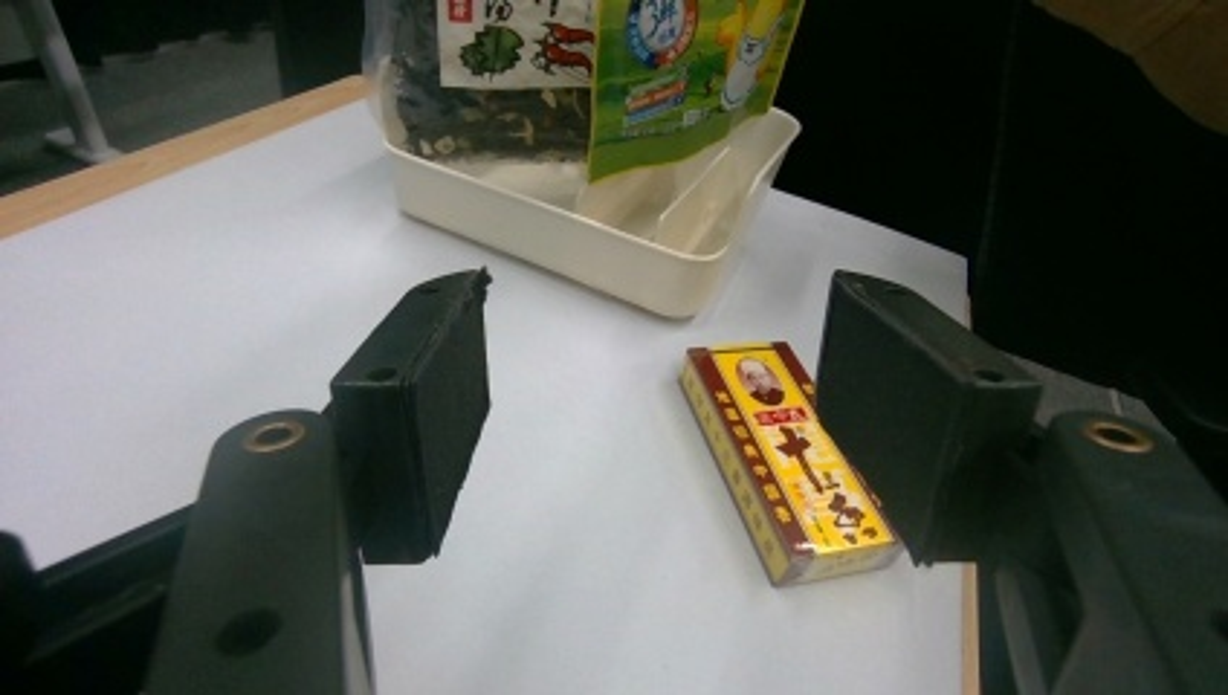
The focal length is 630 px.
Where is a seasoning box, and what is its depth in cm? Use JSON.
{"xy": [821, 531], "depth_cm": 24.9}
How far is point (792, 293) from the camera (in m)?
0.415
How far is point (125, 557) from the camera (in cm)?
6.4
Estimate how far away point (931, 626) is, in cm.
25.1
